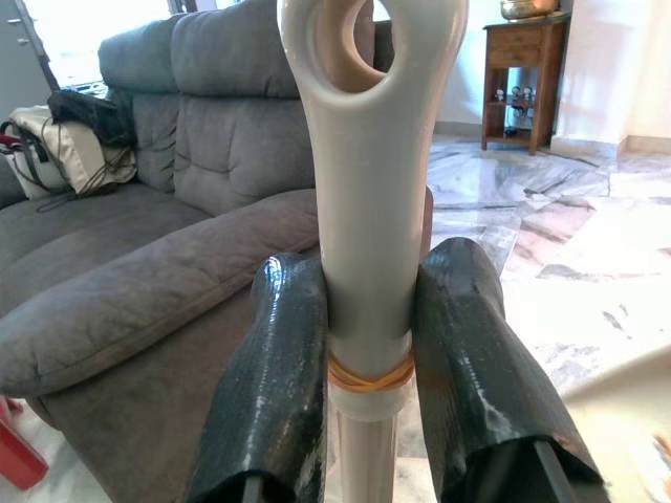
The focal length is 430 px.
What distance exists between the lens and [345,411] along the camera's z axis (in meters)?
0.112

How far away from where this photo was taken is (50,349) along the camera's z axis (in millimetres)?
580

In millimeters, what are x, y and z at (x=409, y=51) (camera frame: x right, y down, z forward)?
(10, -29, 63)

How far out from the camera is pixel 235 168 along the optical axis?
1027 millimetres

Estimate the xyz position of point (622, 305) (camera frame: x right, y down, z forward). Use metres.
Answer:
(0.834, 0.163, 1.259)

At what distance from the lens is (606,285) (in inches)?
52.98

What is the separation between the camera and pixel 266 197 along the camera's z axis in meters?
0.952

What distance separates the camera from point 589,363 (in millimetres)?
1088

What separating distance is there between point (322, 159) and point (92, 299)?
68.4 cm

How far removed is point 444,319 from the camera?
74 mm

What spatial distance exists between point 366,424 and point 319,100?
8.2 cm

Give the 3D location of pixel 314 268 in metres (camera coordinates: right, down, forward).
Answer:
(-0.005, 0.004, 0.091)

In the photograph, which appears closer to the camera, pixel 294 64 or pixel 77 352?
pixel 294 64

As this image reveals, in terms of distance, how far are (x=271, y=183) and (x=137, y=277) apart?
13.98 inches

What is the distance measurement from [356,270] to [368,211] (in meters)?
0.014

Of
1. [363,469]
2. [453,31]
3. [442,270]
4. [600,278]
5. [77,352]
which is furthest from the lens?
[600,278]

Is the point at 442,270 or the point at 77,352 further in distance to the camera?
the point at 77,352

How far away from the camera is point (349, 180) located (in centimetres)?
7.5

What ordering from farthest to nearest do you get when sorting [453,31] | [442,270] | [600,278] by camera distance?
[600,278] → [442,270] → [453,31]

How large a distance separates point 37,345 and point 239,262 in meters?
0.312

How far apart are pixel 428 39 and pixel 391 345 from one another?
62 millimetres

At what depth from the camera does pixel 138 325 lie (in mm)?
635

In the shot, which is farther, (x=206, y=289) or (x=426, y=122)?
(x=206, y=289)
